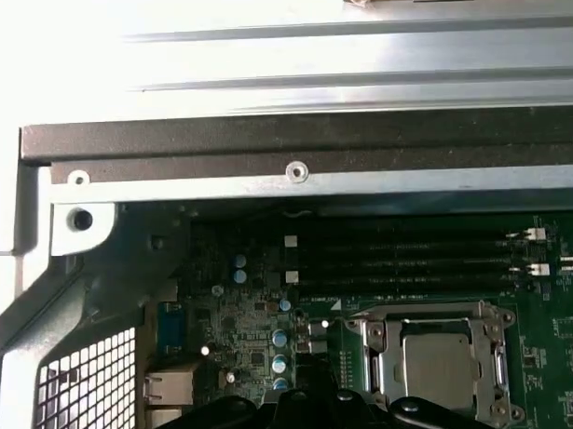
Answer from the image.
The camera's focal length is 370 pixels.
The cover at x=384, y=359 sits 21 cm from the camera.
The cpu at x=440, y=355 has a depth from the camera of 21 cm.
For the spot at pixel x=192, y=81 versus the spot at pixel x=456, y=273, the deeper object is the spot at pixel x=192, y=81.
